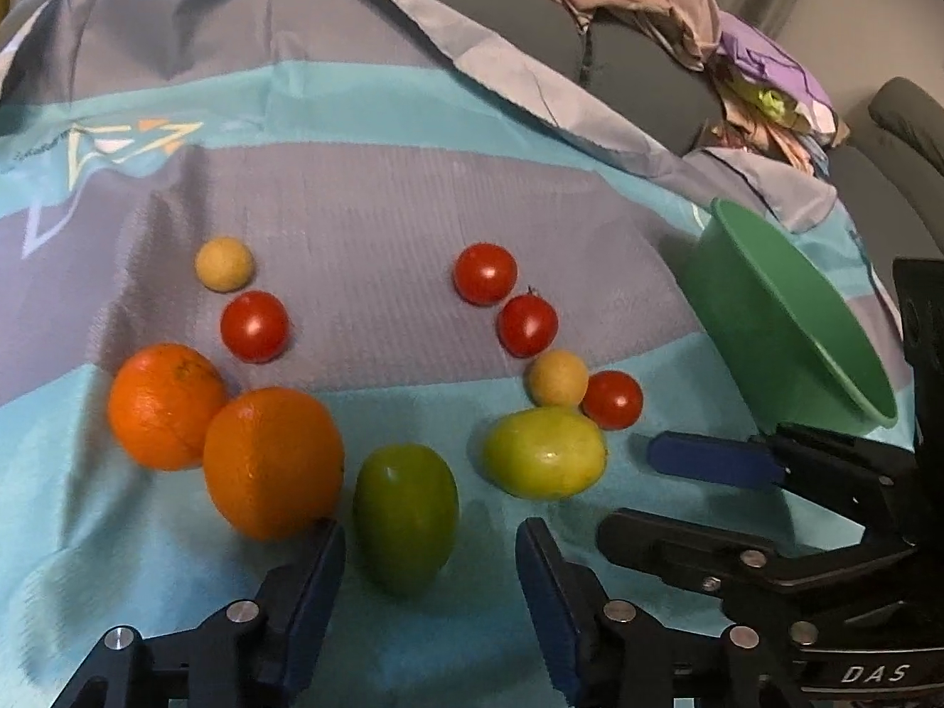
Operator: What's the grasp width for the yellow-green oval fruit at 550,452?
Robot: around 0.044 metres
Operator: Distance of the yellow-green oval fruit at 550,452 from the lens?
Robot: around 0.141 metres
